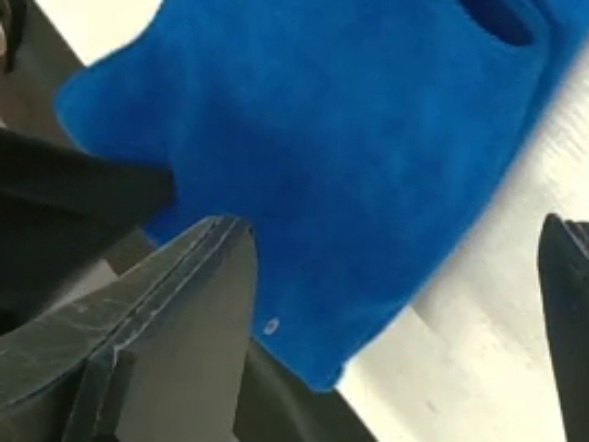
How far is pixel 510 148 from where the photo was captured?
27.5 cm

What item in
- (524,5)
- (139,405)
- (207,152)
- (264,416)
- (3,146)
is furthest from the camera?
(264,416)

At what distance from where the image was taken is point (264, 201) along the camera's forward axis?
360 mm

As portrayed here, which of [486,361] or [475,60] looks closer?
[475,60]

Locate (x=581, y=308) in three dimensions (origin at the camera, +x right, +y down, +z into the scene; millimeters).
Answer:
(40, 12, 120)

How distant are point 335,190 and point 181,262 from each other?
0.227 m

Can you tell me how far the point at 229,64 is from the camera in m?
0.355

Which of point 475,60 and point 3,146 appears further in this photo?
point 3,146

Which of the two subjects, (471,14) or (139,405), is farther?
(471,14)

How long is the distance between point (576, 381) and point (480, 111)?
164 millimetres

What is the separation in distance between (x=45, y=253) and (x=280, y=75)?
108 mm

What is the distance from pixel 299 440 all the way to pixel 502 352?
0.191 metres

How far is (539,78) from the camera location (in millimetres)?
256

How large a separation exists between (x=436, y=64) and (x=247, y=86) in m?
0.098

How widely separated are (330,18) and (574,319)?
20.6 centimetres

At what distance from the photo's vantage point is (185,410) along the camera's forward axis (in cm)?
11.2

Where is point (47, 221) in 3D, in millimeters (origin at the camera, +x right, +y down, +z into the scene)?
(-84, -1, 311)

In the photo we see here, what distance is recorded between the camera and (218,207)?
14.23 inches

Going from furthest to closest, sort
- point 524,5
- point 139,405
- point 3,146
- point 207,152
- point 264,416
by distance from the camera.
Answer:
point 264,416, point 207,152, point 3,146, point 524,5, point 139,405

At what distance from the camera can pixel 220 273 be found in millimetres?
130

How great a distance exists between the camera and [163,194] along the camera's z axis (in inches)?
13.60

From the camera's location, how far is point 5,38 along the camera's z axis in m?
0.541

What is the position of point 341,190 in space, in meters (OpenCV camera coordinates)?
(0.019, -0.012, 0.341)
